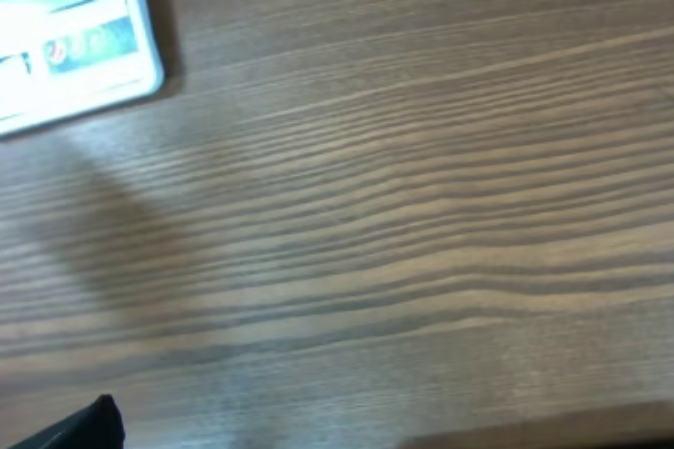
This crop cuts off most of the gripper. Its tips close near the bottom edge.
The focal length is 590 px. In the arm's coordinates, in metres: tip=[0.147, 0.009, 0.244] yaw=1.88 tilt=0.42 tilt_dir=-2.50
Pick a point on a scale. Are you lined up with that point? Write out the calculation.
Scale: pixel (40, 39)
Where the gripper would land: (473, 268)
Gap right in the image ≈ -0.272 m
Gap up in the image ≈ 0.140 m
Image right, in the arm's axes = (cos(yaw), sin(yaw)) = (cos(1.88), sin(1.88)) = (-0.304, 0.953)
Image up, in the arm's axes = (-sin(yaw), cos(yaw)) = (-0.953, -0.304)
Move = gap right * image right + gap up * image up = -0.272 * (-0.304, 0.953) + 0.140 * (-0.953, -0.304) = (-0.051, -0.302) m
Goal = tip + move = (0.147, 0.009) + (-0.051, -0.302) = (0.096, -0.293) m
Length of the move = sqrt((-0.051)^2 + (-0.302)^2) = 0.306 m
Lined up (within 0.02 m)? 0.306 >= 0.02, so no
